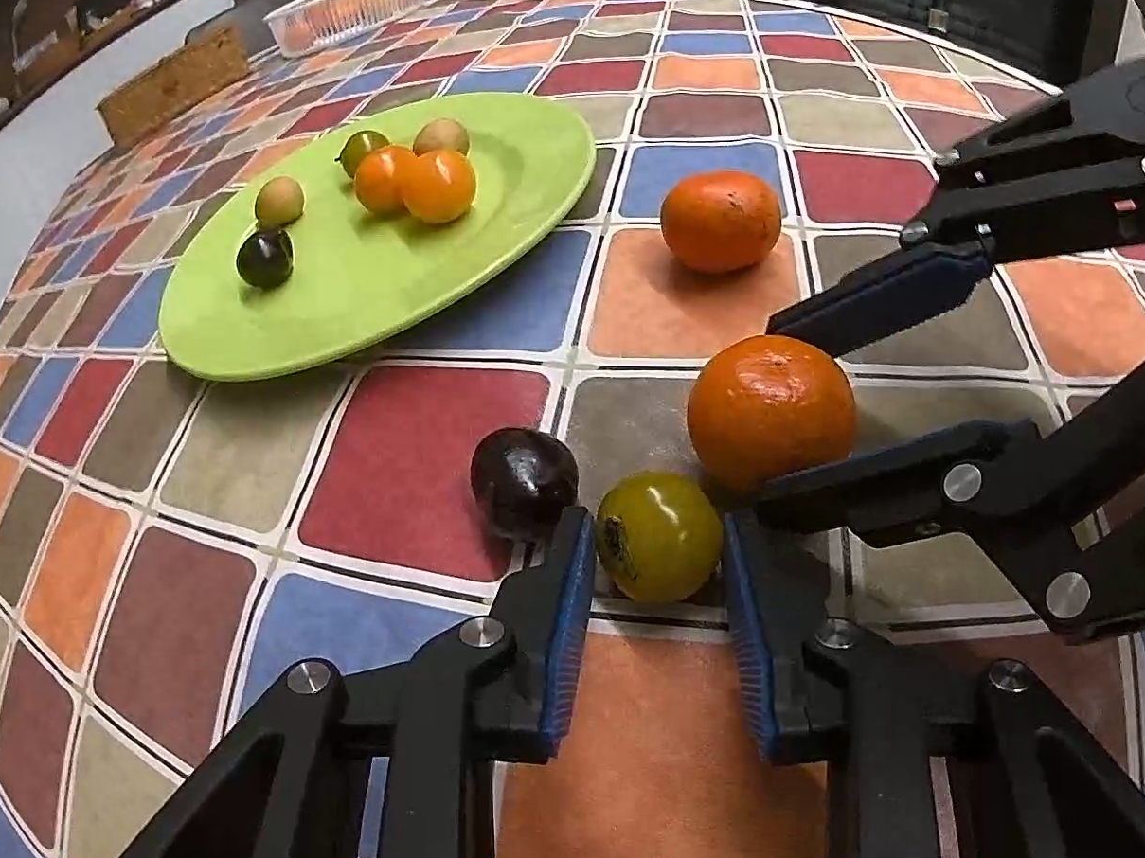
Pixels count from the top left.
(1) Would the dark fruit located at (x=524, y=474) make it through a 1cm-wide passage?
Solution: no
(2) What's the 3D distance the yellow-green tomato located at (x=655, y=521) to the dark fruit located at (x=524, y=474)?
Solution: 3.3cm
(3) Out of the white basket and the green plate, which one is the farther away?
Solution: the white basket
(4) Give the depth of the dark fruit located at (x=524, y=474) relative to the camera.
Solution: 12.7cm
